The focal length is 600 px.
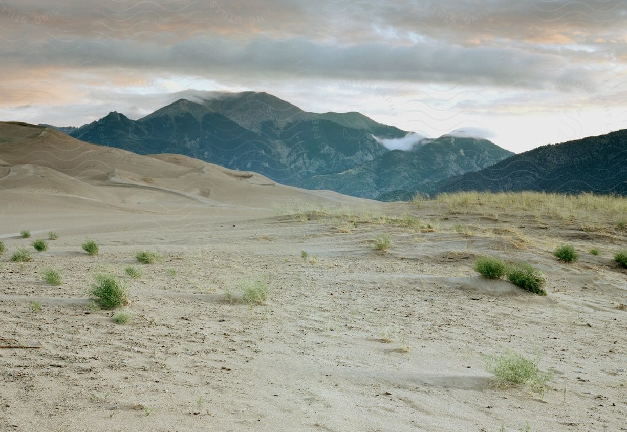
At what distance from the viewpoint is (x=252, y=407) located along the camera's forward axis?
4694 mm

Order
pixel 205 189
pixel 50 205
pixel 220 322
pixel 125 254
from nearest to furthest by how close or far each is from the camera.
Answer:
1. pixel 220 322
2. pixel 125 254
3. pixel 50 205
4. pixel 205 189

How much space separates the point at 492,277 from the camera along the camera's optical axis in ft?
34.2

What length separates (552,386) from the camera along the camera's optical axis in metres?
5.70

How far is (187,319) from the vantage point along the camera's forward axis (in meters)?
7.22

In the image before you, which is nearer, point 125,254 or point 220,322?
point 220,322

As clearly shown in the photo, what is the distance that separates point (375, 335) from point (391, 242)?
7494 millimetres

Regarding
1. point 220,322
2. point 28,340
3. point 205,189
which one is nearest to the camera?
point 28,340

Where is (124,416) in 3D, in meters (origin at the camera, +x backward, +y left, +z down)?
(-4.34, 1.34, 1.41)

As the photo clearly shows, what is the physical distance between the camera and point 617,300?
10.0 m

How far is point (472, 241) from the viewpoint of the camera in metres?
14.3

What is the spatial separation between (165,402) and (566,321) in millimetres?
6007

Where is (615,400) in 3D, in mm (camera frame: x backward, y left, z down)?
(-5439, -2630, 1604)

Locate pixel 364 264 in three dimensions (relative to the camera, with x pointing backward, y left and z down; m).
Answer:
(-12.24, -1.02, 0.97)

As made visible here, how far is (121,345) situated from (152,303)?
1846 mm

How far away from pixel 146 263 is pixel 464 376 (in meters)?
7.34

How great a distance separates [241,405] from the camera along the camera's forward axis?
4.72 metres

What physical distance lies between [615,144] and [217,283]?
69.2m

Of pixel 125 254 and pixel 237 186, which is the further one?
pixel 237 186

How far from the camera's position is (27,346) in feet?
18.6

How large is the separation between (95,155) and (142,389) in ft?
157

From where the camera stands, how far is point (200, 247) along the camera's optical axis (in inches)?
573

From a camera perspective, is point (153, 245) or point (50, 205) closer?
point (153, 245)
